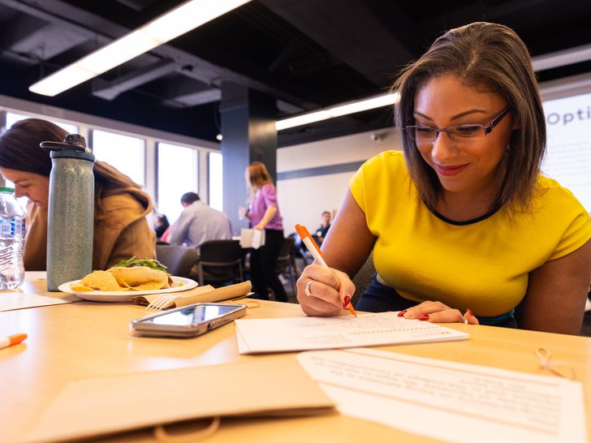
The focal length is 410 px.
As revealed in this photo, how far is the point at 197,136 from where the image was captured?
8.39 m

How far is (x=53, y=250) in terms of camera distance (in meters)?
1.07

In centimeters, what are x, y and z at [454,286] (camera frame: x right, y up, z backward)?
(38, -16, -94)

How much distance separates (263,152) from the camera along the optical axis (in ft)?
19.8

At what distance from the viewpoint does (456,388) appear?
1.25ft

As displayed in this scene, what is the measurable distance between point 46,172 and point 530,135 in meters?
1.65

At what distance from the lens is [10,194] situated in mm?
1361

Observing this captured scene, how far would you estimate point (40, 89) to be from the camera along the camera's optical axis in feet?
17.3

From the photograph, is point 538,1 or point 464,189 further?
point 538,1

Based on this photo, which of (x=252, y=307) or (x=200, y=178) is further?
(x=200, y=178)

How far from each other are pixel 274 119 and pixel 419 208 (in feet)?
17.7

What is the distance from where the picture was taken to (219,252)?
4.13 m

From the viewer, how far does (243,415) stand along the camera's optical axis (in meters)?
0.34

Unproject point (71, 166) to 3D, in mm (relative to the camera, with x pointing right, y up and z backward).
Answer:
(-534, 132, -1044)

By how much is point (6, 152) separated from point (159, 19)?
255 centimetres

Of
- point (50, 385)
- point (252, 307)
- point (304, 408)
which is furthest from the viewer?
point (252, 307)

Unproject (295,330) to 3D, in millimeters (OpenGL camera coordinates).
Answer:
(3, -169, -632)

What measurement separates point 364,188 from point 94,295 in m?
0.70

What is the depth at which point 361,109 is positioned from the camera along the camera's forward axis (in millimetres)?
5661

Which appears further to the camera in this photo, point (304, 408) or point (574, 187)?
point (574, 187)

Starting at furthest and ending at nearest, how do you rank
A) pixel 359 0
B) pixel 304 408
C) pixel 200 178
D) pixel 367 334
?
pixel 200 178
pixel 359 0
pixel 367 334
pixel 304 408

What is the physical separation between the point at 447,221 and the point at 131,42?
401 cm

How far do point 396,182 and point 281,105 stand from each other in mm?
6725
